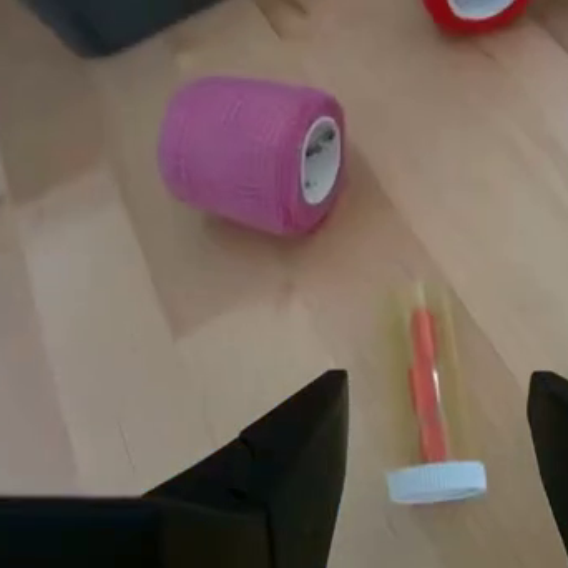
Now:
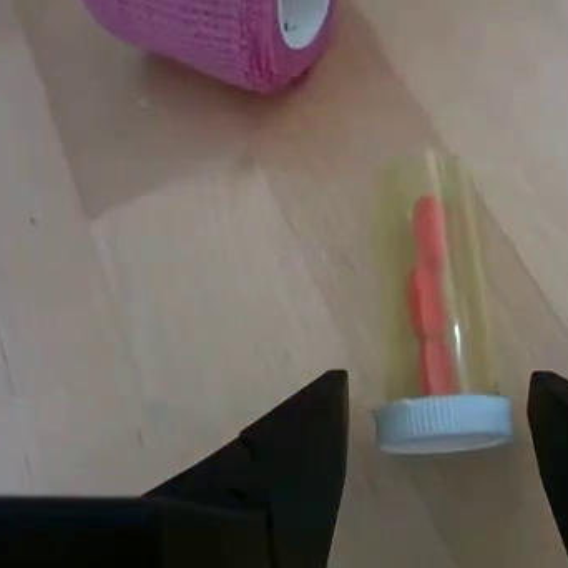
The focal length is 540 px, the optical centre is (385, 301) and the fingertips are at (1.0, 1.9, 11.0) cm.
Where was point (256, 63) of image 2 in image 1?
[287, 217]
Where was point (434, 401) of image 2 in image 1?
[430, 466]
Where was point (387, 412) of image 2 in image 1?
[398, 475]
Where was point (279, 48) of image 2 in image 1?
[302, 205]
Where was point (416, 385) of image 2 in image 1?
[417, 455]
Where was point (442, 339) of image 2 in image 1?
[434, 420]
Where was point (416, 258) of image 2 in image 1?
[412, 358]
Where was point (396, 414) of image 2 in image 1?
[404, 476]
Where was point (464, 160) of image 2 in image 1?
[447, 272]
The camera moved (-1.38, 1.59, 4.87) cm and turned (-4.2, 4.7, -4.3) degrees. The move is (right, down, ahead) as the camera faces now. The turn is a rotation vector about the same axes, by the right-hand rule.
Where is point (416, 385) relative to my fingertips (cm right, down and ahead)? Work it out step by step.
Match in image 1: (417, 455)
Lens distortion: small
Without the rotation = (417, 455) rotated by (4.2, -4.7, 4.3) degrees = (363, 413)
Parallax in x = 363 - 416 = -53 px
Pixels from centre = 363 - 385 = -22 px
Depth = (focal length · move right - pixels from centre · move ahead) / parallax = (540 · (-1.38) - (-22) · 4.87) / (-53) = (-745.2 - (-107.14)) / (-53) = -638.06 / (-53) = 12.0 cm
Right of the camera = (x - centre x) · depth / focal length = (416 - 385) · 12.0 / 540 = 0.7 cm
Down from the camera = (y - centre y) · depth / focal length = (385 - 301) · 12.0 / 540 = 1.9 cm
Offset = (right, down, depth) - fingertips = (0.7, 1.9, 12.0) - (1.0, 1.9, 11.0) = (-0.3, 0.0, 1.0) cm
Between the fingers? maybe
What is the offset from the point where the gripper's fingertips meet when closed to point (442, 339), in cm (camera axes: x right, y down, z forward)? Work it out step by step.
Match in image 1: (434, 420)
Lens distortion: small
Without the rotation = (434, 420) rotated by (4.2, -4.7, 4.3) degrees = (382, 380)
Parallax in x = 382 - 442 = -60 px
Pixels from centre = 382 - 385 = -3 px
Depth = (focal length · move right - pixels from centre · move ahead) / parallax = (540 · (-1.38) - (-3) · 4.87) / (-60) = (-745.2 - (-14.61)) / (-60) = -730.59 / (-60) = 12.2 cm
Right of the camera = (x - centre x) · depth / focal length = (442 - 385) · 12.2 / 540 = 1.3 cm
Down from the camera = (y - centre y) · depth / focal length = (339 - 301) · 12.2 / 540 = 0.9 cm
Offset = (right, down, depth) - fingertips = (1.3, 0.9, 12.2) - (1.0, 1.9, 11.0) = (0.3, -1.0, 1.2) cm
Between the fingers? no
